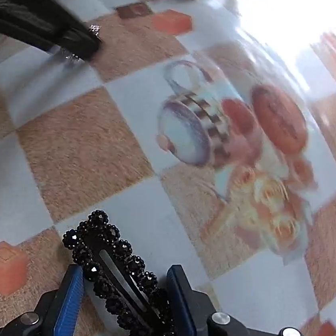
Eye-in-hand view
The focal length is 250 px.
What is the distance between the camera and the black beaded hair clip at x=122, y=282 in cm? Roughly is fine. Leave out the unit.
10
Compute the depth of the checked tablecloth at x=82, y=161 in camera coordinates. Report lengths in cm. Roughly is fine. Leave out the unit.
13
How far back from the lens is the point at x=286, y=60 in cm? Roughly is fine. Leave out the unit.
17
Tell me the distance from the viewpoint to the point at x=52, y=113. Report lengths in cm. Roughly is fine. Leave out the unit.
14
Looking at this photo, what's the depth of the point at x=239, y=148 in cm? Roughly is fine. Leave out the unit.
14
